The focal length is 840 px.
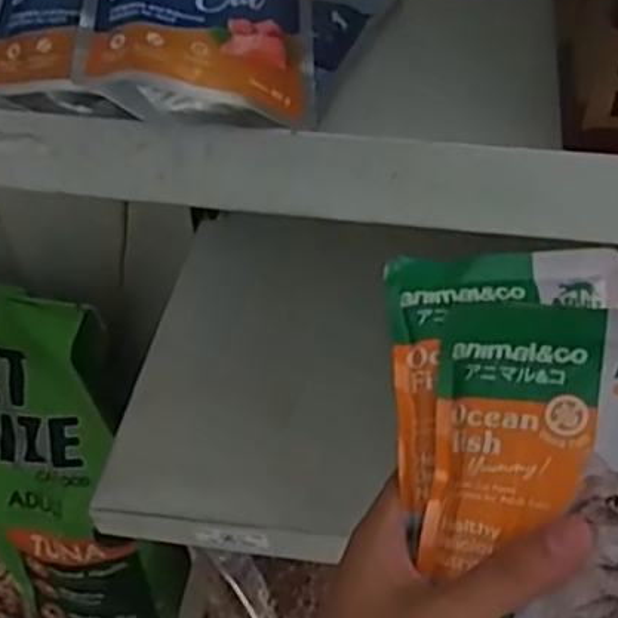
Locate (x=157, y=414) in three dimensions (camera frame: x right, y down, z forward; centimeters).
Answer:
(-11.3, 8.0, 63.1)

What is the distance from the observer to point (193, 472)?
637 mm

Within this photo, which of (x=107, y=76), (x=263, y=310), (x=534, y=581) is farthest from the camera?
(x=263, y=310)

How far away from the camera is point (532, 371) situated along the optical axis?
28.3 cm

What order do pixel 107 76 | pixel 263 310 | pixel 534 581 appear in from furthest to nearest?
pixel 263 310 → pixel 107 76 → pixel 534 581

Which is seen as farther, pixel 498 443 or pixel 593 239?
pixel 593 239

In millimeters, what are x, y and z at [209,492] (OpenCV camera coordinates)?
(-76, 142, 638)

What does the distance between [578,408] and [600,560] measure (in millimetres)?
49

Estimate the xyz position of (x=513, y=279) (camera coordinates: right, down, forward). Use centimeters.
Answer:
(7.9, -1.1, 31.9)

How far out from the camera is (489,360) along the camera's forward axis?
11.50 inches

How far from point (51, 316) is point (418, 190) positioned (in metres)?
0.694

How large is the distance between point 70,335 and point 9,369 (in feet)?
0.517

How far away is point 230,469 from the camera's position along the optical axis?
2.130 feet

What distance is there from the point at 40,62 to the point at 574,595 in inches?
10.63

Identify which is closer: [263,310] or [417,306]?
[417,306]

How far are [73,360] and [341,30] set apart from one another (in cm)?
69.0

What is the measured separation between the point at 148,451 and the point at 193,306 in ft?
0.431

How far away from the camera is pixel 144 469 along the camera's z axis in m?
0.618

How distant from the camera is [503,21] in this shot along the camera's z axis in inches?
17.01

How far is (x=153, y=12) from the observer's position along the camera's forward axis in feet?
1.021

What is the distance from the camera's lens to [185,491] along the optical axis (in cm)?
62.9

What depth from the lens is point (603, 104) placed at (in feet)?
0.956

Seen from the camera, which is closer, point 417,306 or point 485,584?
point 485,584
